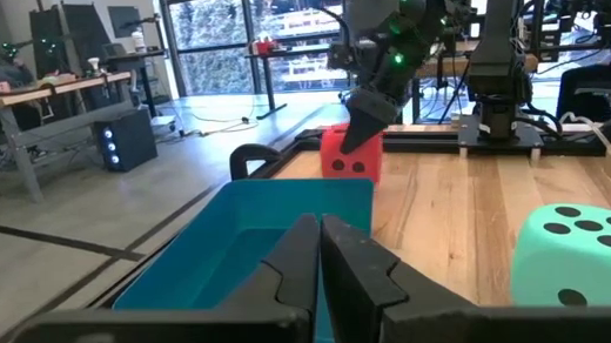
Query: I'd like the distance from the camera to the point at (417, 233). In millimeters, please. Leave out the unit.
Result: 458
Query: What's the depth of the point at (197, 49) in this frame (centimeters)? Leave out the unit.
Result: 517.7
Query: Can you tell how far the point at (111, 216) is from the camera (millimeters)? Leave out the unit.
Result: 2571
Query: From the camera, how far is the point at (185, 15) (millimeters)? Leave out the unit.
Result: 5032
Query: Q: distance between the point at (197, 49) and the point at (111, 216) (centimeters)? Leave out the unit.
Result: 329.1
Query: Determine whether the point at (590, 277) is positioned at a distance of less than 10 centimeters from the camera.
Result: no
